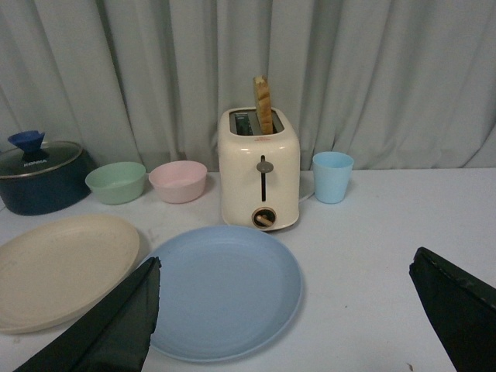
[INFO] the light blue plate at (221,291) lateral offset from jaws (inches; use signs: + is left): 2
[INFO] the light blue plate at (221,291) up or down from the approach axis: down
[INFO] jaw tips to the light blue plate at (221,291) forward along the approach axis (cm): 21
